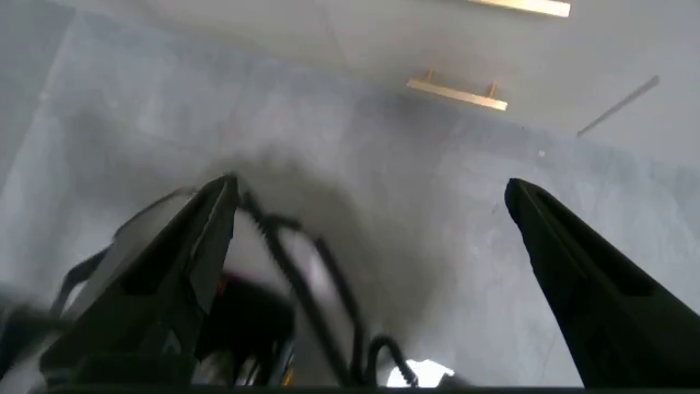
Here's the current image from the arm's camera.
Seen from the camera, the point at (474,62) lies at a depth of 44.6 centimetres.
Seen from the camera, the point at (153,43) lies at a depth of 95.4 centimetres.
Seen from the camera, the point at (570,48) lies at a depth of 35.9 centimetres.
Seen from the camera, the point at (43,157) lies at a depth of 99.2 centimetres.
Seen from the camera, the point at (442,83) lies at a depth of 52.9 centimetres.
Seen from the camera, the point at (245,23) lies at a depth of 57.4 centimetres.
